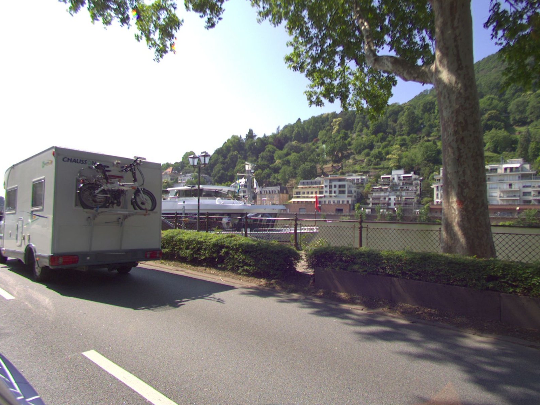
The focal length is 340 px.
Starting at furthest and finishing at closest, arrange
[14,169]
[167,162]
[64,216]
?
[14,169], [167,162], [64,216]

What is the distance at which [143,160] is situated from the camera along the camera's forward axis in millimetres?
6725

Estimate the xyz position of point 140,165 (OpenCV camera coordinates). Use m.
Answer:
(-2.56, -0.71, 6.66)

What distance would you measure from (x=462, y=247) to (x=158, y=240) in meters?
5.90

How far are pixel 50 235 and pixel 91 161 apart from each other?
59.6 inches

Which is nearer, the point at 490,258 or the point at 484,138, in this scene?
the point at 490,258

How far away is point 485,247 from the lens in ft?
19.9

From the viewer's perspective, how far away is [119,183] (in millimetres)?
6062

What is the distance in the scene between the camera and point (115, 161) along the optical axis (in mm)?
6287

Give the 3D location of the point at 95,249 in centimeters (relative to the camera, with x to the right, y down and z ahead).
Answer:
(-306, 81, 592)

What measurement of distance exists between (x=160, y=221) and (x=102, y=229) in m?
1.15

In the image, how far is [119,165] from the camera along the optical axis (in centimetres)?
595

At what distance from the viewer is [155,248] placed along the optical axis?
6.78 m

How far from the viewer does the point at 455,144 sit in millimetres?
6282

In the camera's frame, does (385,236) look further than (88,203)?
Yes

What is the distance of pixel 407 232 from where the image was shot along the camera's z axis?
9457 millimetres

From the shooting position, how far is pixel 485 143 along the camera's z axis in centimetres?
613

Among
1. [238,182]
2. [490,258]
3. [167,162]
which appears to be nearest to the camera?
[490,258]

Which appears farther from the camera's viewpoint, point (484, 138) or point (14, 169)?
point (14, 169)

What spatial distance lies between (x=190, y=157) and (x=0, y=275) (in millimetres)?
8716

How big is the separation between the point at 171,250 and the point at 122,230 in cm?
113

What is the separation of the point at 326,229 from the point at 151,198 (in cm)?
616

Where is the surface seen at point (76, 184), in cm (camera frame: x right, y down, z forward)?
(-329, -29, 576)
